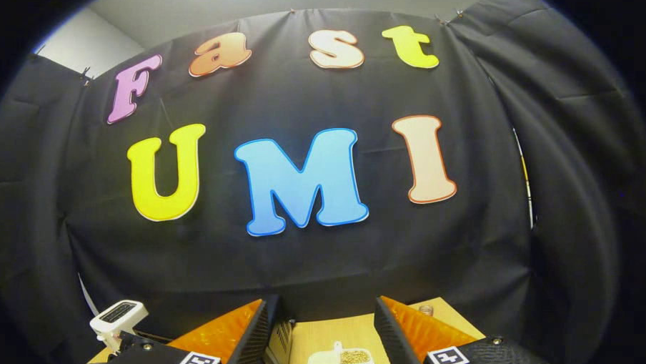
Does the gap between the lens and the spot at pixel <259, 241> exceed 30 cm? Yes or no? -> yes
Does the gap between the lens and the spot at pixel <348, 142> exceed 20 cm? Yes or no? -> yes
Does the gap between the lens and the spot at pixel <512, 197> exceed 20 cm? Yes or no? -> yes
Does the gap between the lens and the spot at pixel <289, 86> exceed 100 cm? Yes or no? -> no
